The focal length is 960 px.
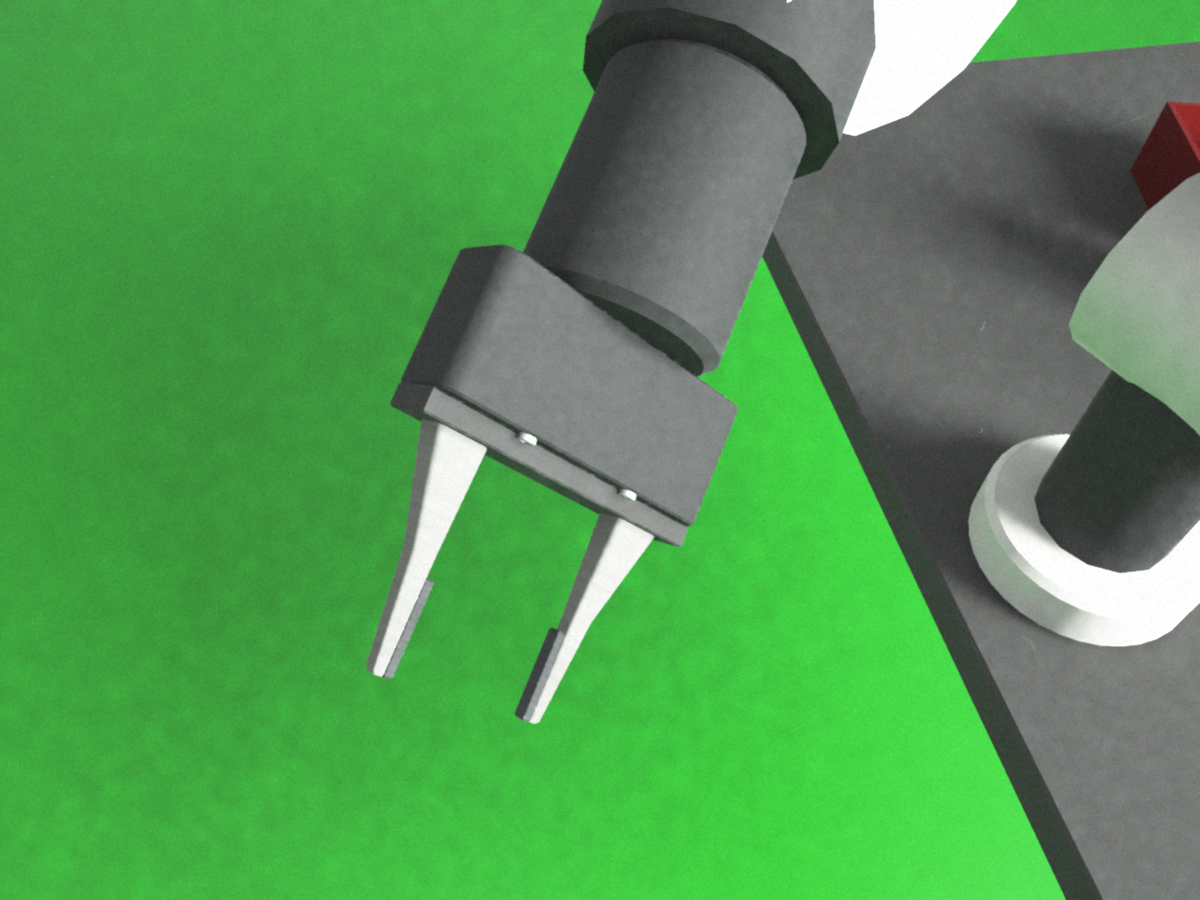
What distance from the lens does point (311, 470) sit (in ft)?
5.690

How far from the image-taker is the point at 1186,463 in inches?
16.73

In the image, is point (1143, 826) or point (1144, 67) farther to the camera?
point (1144, 67)

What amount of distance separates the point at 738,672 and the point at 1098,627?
41.42 inches

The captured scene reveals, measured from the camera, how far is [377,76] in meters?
2.554

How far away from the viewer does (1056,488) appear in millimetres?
494

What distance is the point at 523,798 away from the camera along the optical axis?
4.521 ft

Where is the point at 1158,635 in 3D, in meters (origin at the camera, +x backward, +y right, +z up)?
(-0.501, 0.291, -0.097)

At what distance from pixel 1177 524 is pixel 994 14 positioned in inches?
11.78

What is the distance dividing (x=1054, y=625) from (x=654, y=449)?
35.8 cm

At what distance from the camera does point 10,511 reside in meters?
1.663

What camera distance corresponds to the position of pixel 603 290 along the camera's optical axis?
215 millimetres

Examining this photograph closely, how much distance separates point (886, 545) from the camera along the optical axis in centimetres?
166.4

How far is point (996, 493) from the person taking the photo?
0.522 m

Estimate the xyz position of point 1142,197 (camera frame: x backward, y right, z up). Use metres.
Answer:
(-0.750, 0.423, 0.197)

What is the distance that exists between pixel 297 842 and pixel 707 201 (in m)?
1.341

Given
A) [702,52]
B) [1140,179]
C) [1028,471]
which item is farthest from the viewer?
[1140,179]

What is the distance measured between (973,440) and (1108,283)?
0.200 metres

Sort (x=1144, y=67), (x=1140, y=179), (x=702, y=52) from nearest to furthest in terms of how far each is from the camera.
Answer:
(x=702, y=52), (x=1140, y=179), (x=1144, y=67)

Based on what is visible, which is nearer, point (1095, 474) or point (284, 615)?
point (1095, 474)

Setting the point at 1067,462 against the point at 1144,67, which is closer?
the point at 1067,462

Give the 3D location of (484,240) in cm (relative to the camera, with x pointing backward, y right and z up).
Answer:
(-214.5, -25.8, 46.8)

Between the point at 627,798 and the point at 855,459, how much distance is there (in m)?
0.763
